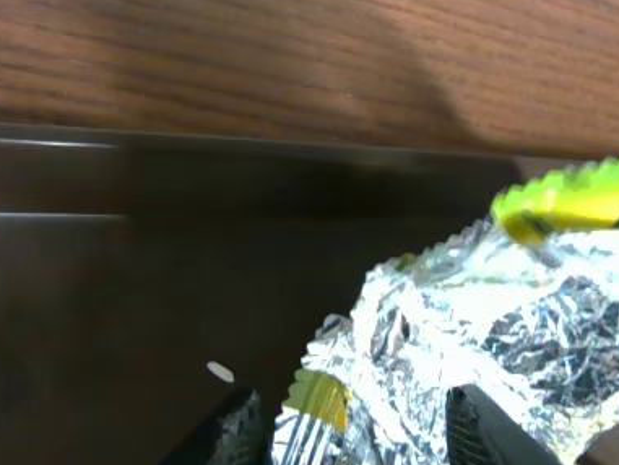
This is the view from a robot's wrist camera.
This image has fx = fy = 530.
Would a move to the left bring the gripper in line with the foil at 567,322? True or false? False
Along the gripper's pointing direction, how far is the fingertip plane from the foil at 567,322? Looking down the gripper's axis, the fingertips are behind the foil at 567,322 by 0.4 in.
